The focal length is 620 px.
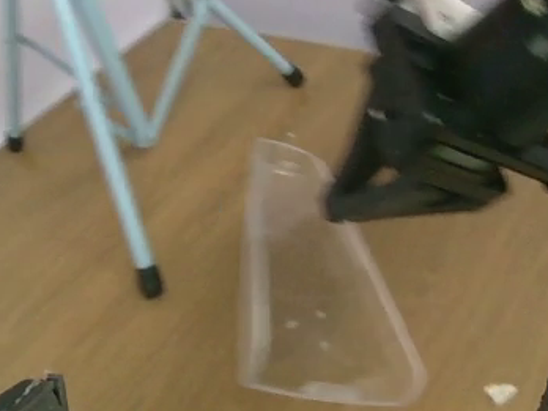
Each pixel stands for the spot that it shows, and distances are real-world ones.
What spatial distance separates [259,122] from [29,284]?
0.267 m

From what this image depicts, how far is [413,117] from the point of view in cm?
21.7

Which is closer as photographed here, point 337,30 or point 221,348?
point 221,348

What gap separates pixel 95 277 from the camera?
1.712ft

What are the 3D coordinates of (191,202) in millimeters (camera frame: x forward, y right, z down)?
(567, -75, -3)

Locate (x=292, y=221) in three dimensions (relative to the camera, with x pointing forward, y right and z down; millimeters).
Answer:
(338, 10, 8)

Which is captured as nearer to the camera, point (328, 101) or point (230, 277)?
point (230, 277)

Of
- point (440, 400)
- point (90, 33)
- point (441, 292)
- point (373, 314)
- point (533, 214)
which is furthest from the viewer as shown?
point (90, 33)

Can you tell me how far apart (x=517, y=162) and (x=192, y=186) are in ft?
1.254

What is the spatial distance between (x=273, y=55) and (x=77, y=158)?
0.756 feet

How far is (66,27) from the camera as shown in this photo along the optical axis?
0.439 meters

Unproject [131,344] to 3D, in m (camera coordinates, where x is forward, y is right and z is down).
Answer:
(0.465, -0.106, 0.103)

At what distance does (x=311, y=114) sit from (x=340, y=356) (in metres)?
0.376

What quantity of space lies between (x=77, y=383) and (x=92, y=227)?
0.163 meters

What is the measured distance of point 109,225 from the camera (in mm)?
566

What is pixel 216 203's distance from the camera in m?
0.558

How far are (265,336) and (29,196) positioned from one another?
0.422 m

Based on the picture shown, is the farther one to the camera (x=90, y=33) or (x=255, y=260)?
(x=90, y=33)

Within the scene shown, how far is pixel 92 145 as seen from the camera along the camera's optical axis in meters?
0.664

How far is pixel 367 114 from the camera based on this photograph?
272 mm

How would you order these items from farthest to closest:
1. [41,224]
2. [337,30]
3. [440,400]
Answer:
[337,30]
[41,224]
[440,400]

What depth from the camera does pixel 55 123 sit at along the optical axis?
2.332ft

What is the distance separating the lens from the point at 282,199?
34.7 cm
